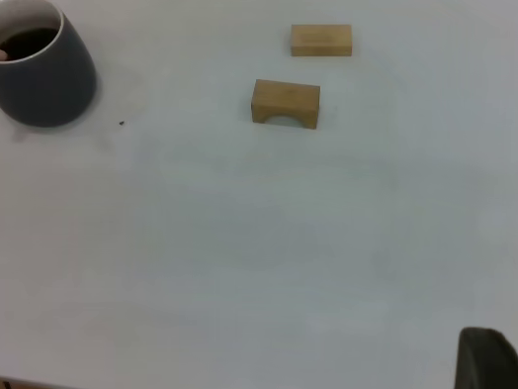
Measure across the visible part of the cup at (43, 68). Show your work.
True size ≈ 11.1 cm
Edges: (43, 0), (43, 127)
Size in the image = 127 - 0 = 127 px
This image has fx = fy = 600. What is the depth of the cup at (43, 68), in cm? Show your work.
Depth = focal length · true size / size in the image = 600 · 11.1 / 127 = 52.4 cm
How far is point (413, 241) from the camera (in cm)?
51.5
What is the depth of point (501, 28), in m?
0.633
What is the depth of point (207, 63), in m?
0.604
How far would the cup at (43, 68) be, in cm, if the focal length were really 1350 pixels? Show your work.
Depth = focal length · true size / size in the image = 1350 · 11.1 / 127 = 118.0 cm
